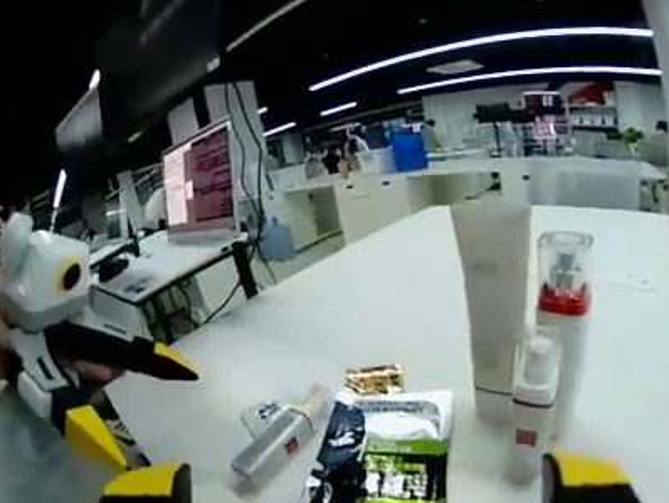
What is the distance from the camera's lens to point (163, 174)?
2.784 feet

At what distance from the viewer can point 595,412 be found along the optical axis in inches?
8.79

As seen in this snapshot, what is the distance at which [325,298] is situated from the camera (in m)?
0.626

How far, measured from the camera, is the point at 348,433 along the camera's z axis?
289 millimetres

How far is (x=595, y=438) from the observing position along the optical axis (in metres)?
0.198

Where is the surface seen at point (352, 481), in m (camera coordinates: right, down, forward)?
(0.011, 0.179, 0.233)

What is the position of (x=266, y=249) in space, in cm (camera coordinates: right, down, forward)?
(-73.9, -2.9, 379.7)

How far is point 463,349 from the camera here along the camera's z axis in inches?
14.99

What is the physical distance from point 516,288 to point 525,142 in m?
5.404

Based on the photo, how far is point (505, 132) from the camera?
4808mm

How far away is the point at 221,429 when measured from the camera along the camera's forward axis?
33.5 cm

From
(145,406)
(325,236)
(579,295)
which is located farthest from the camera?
(325,236)

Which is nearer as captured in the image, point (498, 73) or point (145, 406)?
point (145, 406)

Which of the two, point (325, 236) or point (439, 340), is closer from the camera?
point (439, 340)

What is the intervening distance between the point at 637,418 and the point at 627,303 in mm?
233

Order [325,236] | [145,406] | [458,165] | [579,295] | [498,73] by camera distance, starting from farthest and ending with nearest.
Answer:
[498,73] > [325,236] > [458,165] > [145,406] > [579,295]

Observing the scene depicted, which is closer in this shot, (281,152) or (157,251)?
(157,251)

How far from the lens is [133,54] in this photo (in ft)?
1.997

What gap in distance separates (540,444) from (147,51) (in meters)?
0.859

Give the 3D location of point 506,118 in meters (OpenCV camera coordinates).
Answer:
(2.544, -2.135, 4.680)

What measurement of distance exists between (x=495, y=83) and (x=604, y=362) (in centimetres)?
615.9

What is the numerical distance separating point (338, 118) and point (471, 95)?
2.280 metres

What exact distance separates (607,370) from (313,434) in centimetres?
30.7
